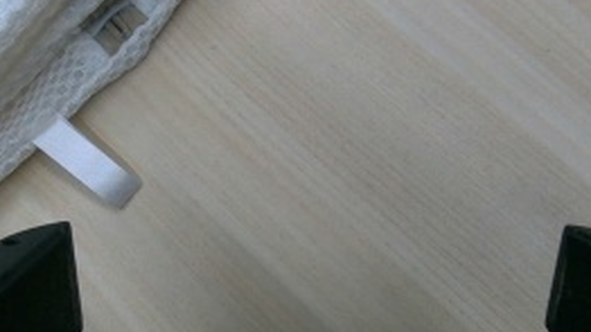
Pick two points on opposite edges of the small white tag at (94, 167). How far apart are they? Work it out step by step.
True size ≈ 3.0 cm
Edge pixels: (48, 131), (131, 197)
Apparent size = √((131 − 48)² + (197 − 131)²) = 106 px
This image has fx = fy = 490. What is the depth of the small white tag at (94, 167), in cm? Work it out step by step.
Depth = focal length × true size / apparent size = 490 × 3.0 / 106 = 13.9 cm
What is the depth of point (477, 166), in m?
0.137
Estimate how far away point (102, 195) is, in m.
0.142
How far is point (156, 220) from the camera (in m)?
0.142
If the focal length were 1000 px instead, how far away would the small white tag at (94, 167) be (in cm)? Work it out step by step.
Depth = focal length × true size / apparent size = 1000 × 3.0 / 106 = 28.3 cm
